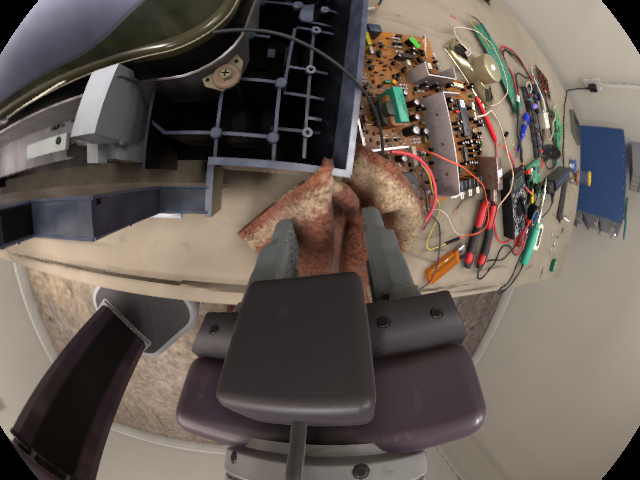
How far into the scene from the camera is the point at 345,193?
0.14m

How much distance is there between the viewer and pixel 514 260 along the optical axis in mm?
368

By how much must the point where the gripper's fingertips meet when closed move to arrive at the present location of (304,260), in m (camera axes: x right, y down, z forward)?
(-0.019, 0.023, 0.014)

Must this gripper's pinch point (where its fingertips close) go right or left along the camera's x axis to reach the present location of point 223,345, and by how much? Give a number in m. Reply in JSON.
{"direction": "left", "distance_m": 0.040}

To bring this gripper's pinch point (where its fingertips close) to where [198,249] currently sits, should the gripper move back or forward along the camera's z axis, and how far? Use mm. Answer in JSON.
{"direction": "forward", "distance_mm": 45}

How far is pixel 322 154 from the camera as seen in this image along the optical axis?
15.4 cm

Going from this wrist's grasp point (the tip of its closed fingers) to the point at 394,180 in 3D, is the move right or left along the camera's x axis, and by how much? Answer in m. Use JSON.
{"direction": "right", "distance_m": 0.048}

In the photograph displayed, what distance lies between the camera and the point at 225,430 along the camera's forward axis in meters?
0.04

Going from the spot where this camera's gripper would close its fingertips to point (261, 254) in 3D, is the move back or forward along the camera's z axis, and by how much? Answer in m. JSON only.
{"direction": "back", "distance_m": 0.035}

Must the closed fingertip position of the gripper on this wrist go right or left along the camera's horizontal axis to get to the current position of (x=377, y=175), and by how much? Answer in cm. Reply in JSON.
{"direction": "right", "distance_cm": 3.5}

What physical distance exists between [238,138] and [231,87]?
0.123ft

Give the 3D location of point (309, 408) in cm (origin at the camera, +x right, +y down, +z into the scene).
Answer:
(-0.2, 2.9, 3.0)

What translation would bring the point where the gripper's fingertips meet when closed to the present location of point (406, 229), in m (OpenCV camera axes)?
(0.068, -0.002, 0.025)

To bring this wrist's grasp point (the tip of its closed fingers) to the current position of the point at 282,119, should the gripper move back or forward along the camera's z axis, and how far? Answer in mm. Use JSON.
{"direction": "forward", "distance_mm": 27}

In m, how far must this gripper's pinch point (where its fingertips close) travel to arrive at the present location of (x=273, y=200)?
0.08

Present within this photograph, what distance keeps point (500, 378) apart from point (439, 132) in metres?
2.56

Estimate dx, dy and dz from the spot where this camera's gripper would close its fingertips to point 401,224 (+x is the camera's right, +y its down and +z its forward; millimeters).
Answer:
(62, -6, 21)

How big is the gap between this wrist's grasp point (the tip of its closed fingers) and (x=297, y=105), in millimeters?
110

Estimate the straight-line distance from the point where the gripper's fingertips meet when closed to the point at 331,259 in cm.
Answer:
2.4
